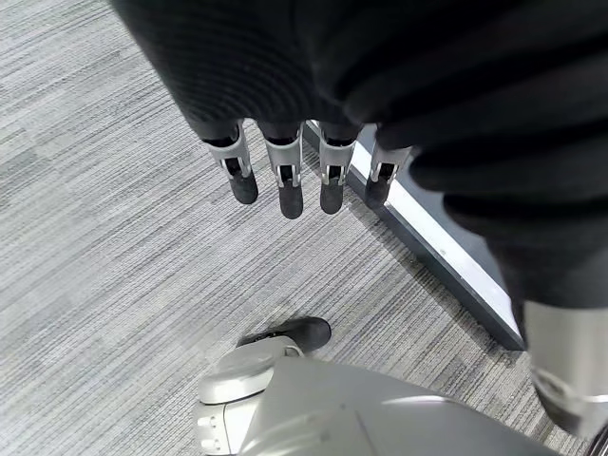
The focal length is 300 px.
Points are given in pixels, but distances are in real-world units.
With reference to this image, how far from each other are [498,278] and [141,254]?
626mm

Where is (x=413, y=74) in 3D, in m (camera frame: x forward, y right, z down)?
(0.055, 0.019, -0.032)

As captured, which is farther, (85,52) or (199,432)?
(85,52)

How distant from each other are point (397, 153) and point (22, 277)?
0.68m

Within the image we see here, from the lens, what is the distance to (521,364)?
0.58m

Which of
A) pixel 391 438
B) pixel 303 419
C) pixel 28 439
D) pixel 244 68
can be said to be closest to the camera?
pixel 244 68

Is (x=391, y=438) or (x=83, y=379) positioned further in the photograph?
(x=83, y=379)

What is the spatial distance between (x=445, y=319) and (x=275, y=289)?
0.34 meters

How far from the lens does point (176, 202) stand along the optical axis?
57.8 cm

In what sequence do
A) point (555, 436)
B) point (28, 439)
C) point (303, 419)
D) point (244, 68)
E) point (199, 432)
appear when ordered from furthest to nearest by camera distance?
1. point (555, 436)
2. point (28, 439)
3. point (199, 432)
4. point (303, 419)
5. point (244, 68)

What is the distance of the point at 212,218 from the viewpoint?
58.0 cm

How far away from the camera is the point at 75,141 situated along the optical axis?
0.58 meters

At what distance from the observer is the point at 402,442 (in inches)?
4.88

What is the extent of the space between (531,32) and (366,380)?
178 millimetres

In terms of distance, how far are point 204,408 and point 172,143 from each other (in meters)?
0.54

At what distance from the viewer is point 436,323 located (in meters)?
0.59

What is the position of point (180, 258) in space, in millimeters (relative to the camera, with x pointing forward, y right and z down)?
(558, -243, 26)

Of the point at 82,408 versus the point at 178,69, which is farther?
the point at 82,408

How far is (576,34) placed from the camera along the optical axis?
42 millimetres

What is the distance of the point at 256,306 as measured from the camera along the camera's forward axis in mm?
556

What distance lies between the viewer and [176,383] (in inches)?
20.33

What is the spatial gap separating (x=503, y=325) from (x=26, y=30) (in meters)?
1.11

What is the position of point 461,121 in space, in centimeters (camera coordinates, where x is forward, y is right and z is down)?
(5.7, 2.9, -2.4)
